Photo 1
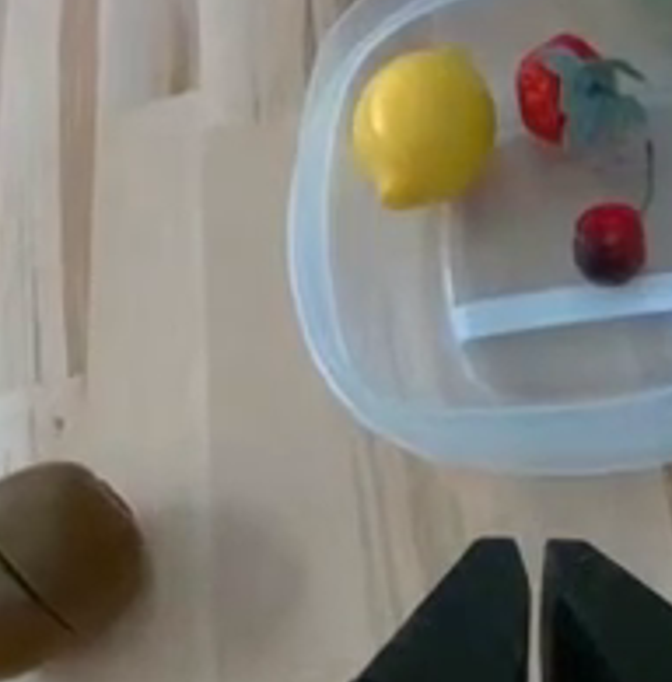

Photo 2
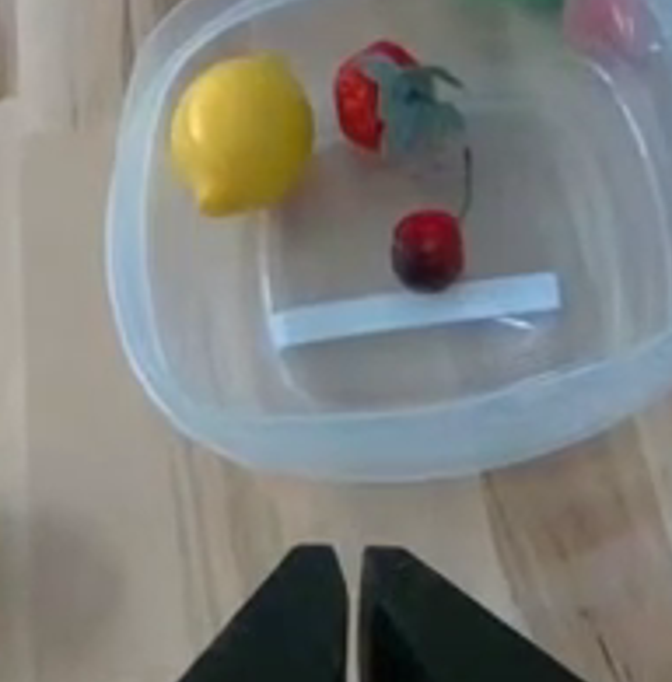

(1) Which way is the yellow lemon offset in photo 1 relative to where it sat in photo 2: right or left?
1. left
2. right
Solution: 2.
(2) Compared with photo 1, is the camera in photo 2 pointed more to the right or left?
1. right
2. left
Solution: 1.
